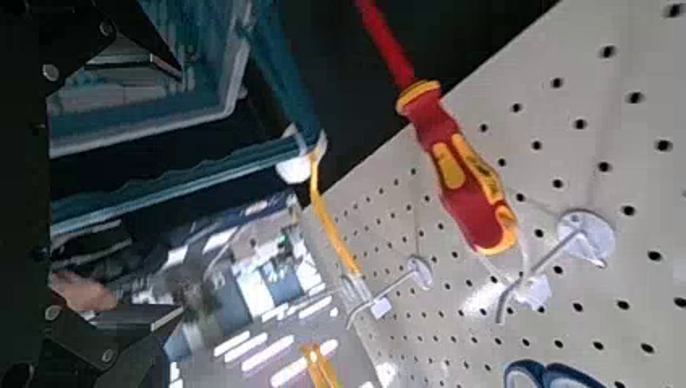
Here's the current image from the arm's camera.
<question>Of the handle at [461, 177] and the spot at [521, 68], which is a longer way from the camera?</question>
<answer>The spot at [521, 68].</answer>
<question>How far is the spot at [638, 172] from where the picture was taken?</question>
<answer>194 mm.</answer>
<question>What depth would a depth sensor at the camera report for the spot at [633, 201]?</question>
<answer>199 mm.</answer>
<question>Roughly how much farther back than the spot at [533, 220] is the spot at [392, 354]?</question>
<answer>223 mm.</answer>
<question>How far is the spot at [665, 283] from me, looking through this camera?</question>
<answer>200 mm.</answer>
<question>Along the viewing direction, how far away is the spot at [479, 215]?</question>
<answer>176 mm.</answer>
